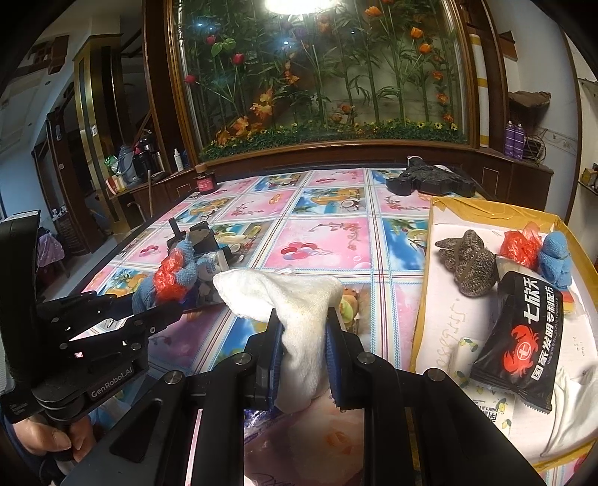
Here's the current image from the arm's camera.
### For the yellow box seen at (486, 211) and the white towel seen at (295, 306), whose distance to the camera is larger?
the yellow box

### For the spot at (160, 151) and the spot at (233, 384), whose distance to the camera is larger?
the spot at (160, 151)

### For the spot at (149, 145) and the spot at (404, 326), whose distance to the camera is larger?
the spot at (149, 145)

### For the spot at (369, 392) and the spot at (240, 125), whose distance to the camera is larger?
the spot at (240, 125)

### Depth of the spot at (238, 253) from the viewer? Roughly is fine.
312 mm

